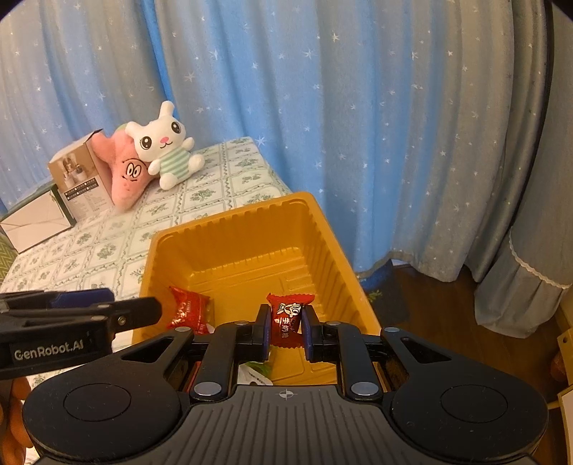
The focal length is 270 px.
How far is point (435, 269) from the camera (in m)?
1.105
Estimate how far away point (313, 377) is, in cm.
23.1
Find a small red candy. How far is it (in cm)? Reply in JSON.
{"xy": [288, 318], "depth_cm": 13.3}
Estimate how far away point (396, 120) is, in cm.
72.7
